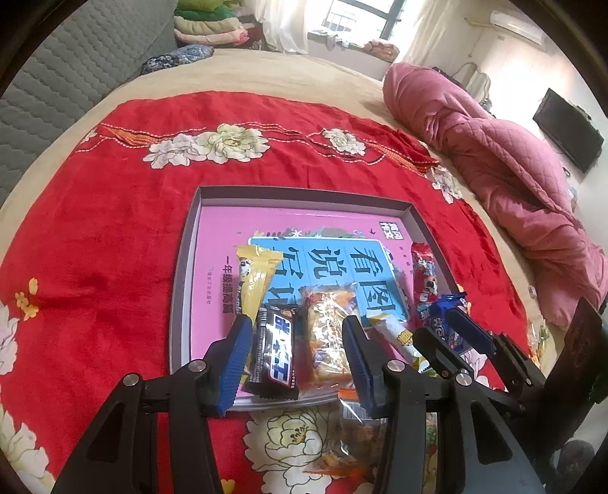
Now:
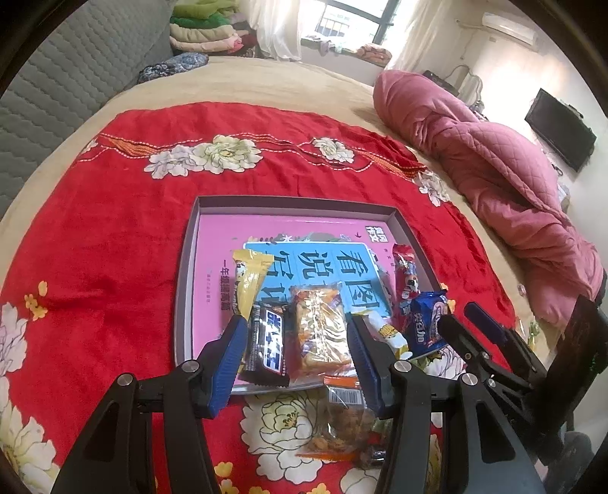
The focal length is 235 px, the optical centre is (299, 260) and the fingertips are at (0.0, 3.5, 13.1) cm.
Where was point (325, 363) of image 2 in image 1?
[339, 375]
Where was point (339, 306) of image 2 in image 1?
[355, 310]
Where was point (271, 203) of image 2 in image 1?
[279, 194]
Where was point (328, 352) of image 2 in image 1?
[342, 362]
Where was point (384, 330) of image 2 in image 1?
[403, 337]
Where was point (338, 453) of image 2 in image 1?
[349, 469]
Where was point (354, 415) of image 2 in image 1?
[370, 432]
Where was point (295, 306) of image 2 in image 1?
[306, 310]
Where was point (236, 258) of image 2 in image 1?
[240, 255]
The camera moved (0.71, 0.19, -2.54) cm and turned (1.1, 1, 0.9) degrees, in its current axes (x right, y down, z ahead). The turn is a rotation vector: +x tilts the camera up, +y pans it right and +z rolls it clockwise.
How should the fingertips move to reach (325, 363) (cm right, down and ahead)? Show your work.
Match in image 1: (339, 375)
Lens distortion: too large to triangulate
Depth by eye ≈ 18.6 cm
Right of the camera ≈ 2.2 cm
Down from the camera ≈ 8.8 cm
From the fingertips = (right, down, depth) − fingertips = (2.2, 8.8, 18.6) − (0.0, 3.5, 13.1) = (2.2, 5.3, 5.5) cm
Between the fingers? no
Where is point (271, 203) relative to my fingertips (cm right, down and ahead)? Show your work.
Match in image 1: (279, 194)
Lens distortion: small
Corrected for the turn = (279, 194) rotated by (-1.1, -1, -0.9) degrees = (274, 199)
Disparity in y = 199 − 203 = -4 px, too small to triangulate
Depth by eye ≈ 30.5 cm
Right of the camera ≈ -3.7 cm
Down from the camera ≈ -7.6 cm
From the fingertips = (right, down, depth) − fingertips = (-3.7, -7.6, 30.5) − (0.0, 3.5, 13.1) = (-3.7, -11.1, 17.4) cm
Between the fingers? no
